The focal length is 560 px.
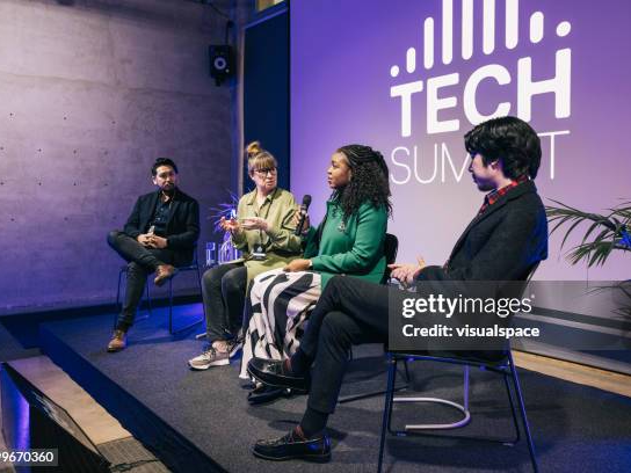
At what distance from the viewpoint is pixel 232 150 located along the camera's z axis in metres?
6.24

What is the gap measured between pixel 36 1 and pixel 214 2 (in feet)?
5.82

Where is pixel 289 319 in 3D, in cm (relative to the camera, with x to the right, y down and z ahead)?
(-12, 40, 266)

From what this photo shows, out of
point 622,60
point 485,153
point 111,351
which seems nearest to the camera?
point 485,153

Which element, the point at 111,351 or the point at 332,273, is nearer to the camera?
the point at 332,273

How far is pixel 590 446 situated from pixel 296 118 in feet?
12.8

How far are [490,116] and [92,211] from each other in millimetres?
3817

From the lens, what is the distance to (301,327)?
2677 mm

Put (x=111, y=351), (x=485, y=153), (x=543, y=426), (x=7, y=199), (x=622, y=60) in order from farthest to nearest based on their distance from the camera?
(x=7, y=199), (x=111, y=351), (x=622, y=60), (x=543, y=426), (x=485, y=153)

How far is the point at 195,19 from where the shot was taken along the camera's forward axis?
5.97m

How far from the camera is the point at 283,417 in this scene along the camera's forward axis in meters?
2.39

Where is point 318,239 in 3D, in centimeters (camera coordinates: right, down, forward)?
(2, 2, 305)

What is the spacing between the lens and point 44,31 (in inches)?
202

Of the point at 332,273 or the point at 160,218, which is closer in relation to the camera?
the point at 332,273

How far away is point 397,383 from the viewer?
2.85 meters

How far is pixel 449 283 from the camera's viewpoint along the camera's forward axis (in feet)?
5.96

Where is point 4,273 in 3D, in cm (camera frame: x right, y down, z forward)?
(-278, 33, 502)

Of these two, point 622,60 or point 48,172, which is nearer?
point 622,60

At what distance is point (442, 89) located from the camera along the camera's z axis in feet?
12.3

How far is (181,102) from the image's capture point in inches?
232

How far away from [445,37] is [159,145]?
3218mm

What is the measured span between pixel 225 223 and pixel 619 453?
2.13m

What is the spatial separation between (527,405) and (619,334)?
90cm
